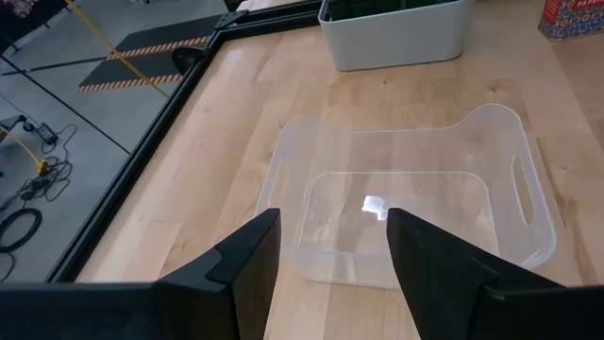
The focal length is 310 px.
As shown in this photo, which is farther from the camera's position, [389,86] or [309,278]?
[389,86]

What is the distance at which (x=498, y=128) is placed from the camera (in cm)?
32.4

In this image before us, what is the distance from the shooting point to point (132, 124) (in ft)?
7.176

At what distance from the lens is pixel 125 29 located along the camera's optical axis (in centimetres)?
351.4

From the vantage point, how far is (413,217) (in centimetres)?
9.5

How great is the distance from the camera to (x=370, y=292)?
25.9 cm

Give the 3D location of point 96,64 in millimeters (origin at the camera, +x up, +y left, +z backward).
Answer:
(1113, 2137, -3115)

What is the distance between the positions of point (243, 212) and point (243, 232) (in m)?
0.269

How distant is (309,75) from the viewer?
18.91 inches

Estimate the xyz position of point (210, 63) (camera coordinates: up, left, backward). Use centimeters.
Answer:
(21.1, 18.1, -59.0)

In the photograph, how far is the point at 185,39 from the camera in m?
2.880

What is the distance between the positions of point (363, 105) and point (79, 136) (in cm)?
258.0

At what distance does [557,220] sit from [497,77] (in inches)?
7.71

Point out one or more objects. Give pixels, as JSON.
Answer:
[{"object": "clear plastic tray", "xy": [514, 142]}]

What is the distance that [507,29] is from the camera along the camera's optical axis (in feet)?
1.375

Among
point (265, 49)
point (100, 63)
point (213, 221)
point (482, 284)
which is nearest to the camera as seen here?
point (482, 284)

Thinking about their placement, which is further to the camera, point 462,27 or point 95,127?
point 95,127

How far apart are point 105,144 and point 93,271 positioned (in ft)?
6.970
